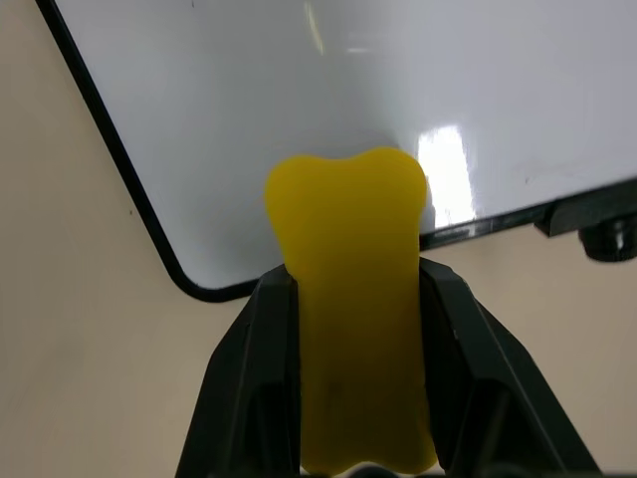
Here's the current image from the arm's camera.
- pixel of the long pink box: not in view
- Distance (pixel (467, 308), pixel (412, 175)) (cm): 3
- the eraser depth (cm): 8
